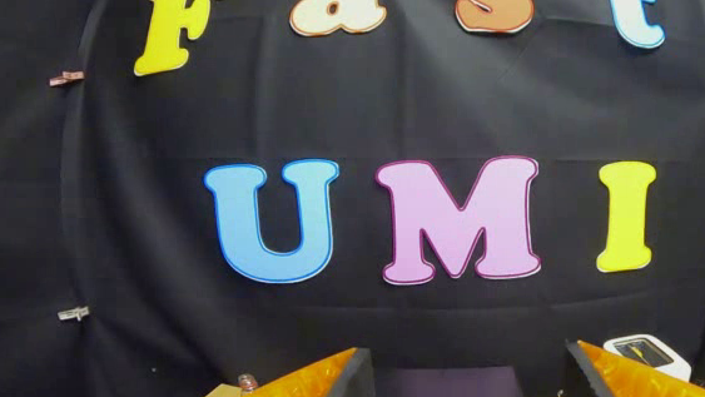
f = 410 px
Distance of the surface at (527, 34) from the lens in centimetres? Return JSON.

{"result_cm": 89.7}

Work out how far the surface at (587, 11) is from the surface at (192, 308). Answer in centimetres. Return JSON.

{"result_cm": 140.8}

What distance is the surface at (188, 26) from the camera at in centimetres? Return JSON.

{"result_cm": 102.8}

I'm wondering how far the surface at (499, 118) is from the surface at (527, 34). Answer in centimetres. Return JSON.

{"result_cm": 27.9}

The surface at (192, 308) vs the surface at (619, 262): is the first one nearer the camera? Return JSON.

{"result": false}

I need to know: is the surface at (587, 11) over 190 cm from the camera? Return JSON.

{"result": false}

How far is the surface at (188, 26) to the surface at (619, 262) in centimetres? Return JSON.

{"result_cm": 138.4}

